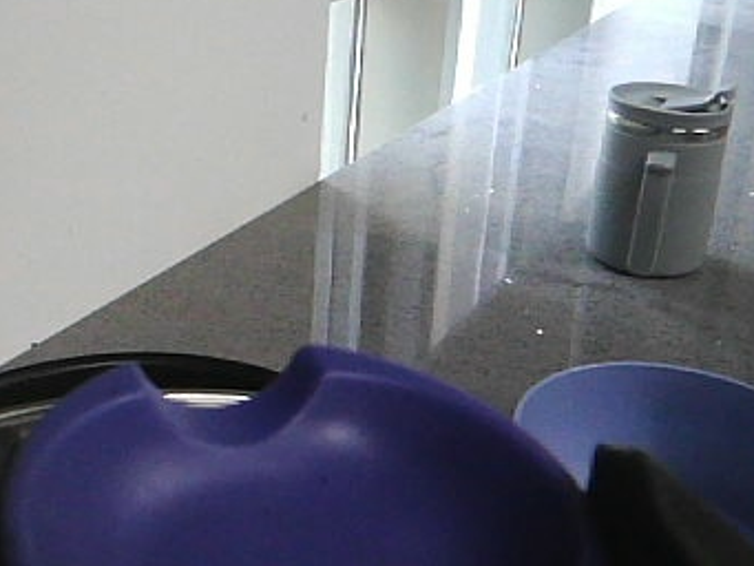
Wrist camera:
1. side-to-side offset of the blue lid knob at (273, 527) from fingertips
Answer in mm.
4 mm to the left
